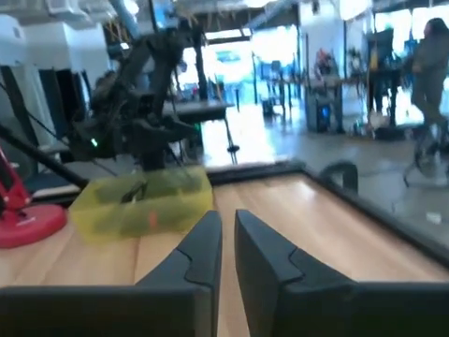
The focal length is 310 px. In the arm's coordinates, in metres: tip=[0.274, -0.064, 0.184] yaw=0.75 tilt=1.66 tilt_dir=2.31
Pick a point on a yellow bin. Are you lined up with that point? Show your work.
Yellow bin: at (145, 202)
Going straight down, the gripper lands: below the image
Gap right in the image ≈ -0.117 m
Gap up in the image ≈ 0.393 m
Image right, in the arm's axes = (cos(yaw), sin(yaw)) = (cos(0.75), sin(0.75)) = (0.732, 0.682)
Image up, in the arm's axes = (-sin(yaw), cos(yaw)) = (-0.682, 0.732)
Move = gap right × image right + gap up × image up = -0.117 × (0.732, 0.682) + 0.393 × (-0.682, 0.732) = (-0.354, 0.208) m
Target = tip + move = (0.274, -0.064) + (-0.354, 0.208) = (-0.080, 0.144) m
Distance to move = √((-0.354)² + 0.208²) = 0.411 m
Lined up (within 0.02 m)? 0.411 ≥ 0.02, so no
